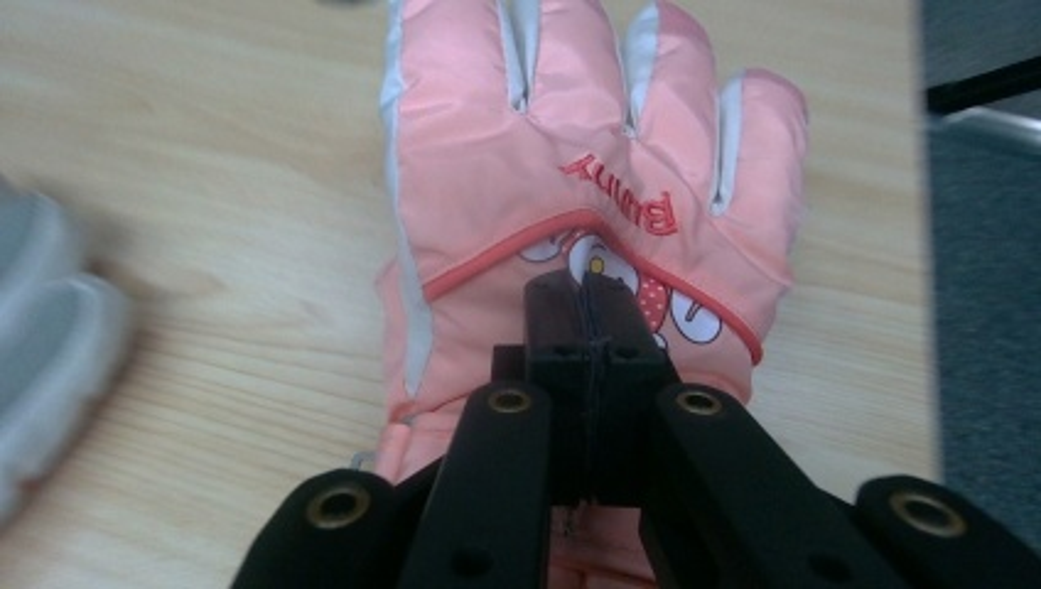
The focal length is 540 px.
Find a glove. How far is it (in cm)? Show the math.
Pixel: (580, 160)
Edges: (399, 238), (792, 244)
Size in pixels = √((792 − 399)² + (244 − 238)²) = 393 px
Physical size ≈ 9.7 cm
Distance from the camera = focal length × physical size / size in pixels = 540 × 9.7 / 393 = 13.3 cm
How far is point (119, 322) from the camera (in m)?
0.149
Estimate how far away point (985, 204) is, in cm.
93.3
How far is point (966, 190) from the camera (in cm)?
94.6
